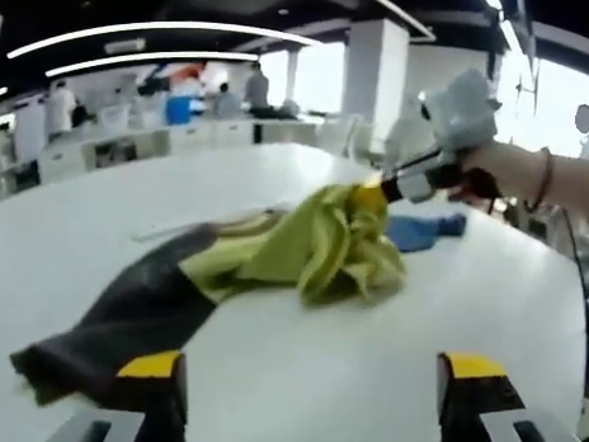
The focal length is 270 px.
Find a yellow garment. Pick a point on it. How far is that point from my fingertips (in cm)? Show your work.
Where the fingertips would meet: at (304, 346), depth ≈ 12.4 cm
Yellow garment: at (329, 248), depth ≈ 27.2 cm
Ahead = object depth − fingertip depth = 27.2 − 12.4 = 14.8 cm
Right of the fingertips ≈ 2.2 cm
Down from the fingertips ≈ -4.5 cm
Straight-line distance = √(ahead² + right² + down²) = √(14.8² + 2.2² + (-4.5)²) = 15.6 cm
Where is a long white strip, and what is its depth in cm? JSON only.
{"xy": [193, 52], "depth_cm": 478.9}
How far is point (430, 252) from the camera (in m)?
0.398
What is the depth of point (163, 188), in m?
0.538
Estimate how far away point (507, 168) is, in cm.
20.2
